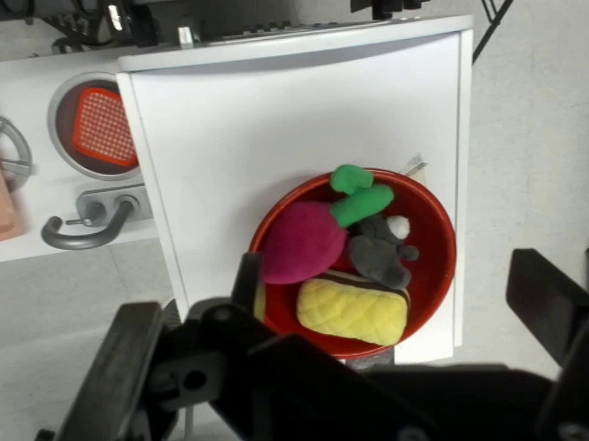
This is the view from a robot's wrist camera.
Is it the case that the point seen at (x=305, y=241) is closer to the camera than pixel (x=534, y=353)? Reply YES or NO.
YES
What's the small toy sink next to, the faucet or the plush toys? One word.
Faucet
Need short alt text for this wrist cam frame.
Soft toys in a bowl
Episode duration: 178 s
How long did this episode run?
The episode ran for 178 s.
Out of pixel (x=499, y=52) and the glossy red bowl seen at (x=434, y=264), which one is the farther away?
pixel (x=499, y=52)
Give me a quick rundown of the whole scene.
A red bowl holding several plush toys, including a magenta one with a green top, a grey one and a yellow one, sits by a white surface. To the left is what looks like a play kitchen sink with a grey faucet and a red-orange mesh-like item in the basin. Dark gripper parts cover the bottom of the view and the floor is pale.
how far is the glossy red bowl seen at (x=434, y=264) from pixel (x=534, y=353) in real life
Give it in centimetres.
154.4
